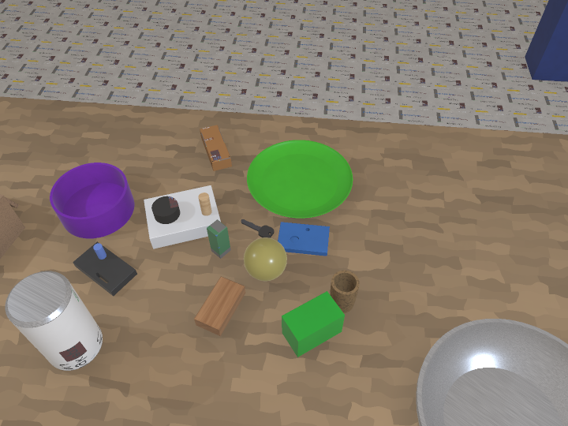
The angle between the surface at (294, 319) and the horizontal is 0°.
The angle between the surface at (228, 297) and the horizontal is 0°.
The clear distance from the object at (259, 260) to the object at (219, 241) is 3 centimetres.
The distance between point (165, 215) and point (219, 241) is 9 centimetres.
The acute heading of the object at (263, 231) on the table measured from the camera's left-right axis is 31°.
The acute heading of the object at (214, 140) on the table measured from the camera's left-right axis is 70°.
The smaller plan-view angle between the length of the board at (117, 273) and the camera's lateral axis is 37°.
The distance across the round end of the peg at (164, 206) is 4 centimetres.
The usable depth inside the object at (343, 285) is 4 centimetres.
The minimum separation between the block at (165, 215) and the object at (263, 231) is 3 centimetres.
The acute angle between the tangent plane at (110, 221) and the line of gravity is 0°.
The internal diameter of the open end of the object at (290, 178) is 16 centimetres.
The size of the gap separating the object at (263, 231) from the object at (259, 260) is 3 centimetres.
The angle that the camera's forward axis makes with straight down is 39°.
